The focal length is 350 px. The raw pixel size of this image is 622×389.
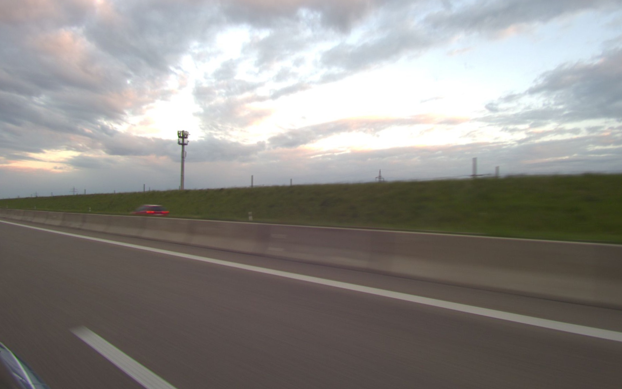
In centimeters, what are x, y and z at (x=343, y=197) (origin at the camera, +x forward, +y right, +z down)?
(3680, 333, 27)

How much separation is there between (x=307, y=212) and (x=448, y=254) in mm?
30602

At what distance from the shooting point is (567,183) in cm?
2585

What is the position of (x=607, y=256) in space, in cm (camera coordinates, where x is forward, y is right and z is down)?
(487, 401, 82)

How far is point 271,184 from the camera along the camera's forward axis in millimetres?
47721

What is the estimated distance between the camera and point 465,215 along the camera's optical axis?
26.9 meters

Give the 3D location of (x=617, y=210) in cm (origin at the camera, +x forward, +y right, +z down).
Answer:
(2195, 1869, 92)

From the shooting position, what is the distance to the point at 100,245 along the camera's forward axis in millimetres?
11423

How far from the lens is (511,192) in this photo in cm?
2702

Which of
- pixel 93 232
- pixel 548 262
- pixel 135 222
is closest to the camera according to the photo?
pixel 548 262

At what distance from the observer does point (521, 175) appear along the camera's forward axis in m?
28.8

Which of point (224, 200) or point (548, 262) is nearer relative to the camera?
point (548, 262)

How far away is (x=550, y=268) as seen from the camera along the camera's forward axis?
17.2 ft

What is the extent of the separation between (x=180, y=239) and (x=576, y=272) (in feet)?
34.0

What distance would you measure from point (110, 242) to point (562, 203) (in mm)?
26803

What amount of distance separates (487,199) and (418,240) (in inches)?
949

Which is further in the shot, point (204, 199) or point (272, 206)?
point (204, 199)

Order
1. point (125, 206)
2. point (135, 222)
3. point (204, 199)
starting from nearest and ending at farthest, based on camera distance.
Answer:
point (135, 222)
point (204, 199)
point (125, 206)

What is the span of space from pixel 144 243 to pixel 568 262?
1123cm

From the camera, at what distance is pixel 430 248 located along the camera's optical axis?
6375 millimetres

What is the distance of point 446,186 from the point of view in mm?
31274

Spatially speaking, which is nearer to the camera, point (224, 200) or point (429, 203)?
point (429, 203)

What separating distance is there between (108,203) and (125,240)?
72.3 m
